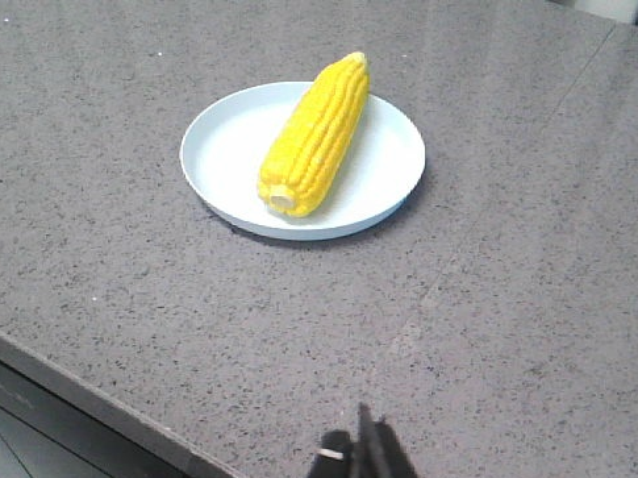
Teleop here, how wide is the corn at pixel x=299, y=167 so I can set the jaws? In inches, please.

1.8 inches or so.

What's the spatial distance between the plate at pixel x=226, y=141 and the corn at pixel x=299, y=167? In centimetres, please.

About 10.9 centimetres apart.

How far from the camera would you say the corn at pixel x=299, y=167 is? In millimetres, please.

I'd say 436 millimetres.

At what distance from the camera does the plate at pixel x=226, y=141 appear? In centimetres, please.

Approximately 51.7 centimetres.

